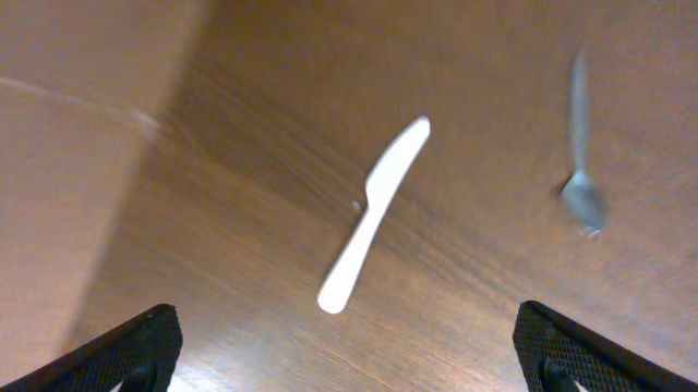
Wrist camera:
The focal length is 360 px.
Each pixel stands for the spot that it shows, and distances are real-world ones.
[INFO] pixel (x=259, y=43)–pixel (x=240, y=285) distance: 21.4 cm
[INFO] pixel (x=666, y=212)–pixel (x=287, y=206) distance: 28.5 cm
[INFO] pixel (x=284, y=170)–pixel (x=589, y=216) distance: 24.1 cm
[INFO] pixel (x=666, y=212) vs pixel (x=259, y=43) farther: pixel (x=259, y=43)
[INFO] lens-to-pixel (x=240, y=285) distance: 31.3 cm
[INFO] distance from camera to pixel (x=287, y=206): 30.3 cm
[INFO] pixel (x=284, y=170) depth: 30.4 cm
